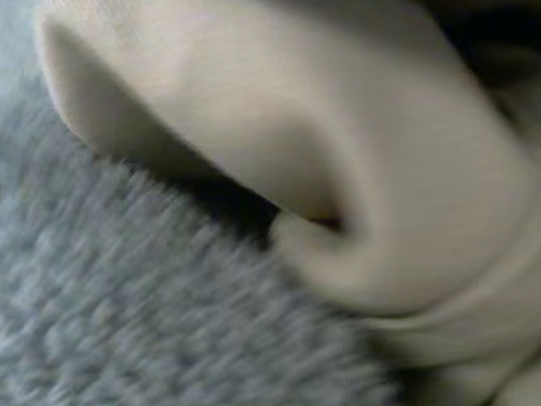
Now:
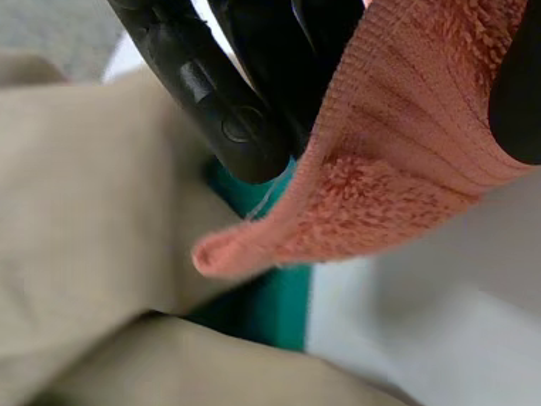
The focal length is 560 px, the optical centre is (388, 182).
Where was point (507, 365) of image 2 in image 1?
out of view
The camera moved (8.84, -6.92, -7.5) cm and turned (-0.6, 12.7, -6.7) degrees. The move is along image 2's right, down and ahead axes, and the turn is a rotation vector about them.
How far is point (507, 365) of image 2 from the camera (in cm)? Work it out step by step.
Same point in image 1: out of view, so can't triangulate
Depth by eye ≈ 13.9 cm
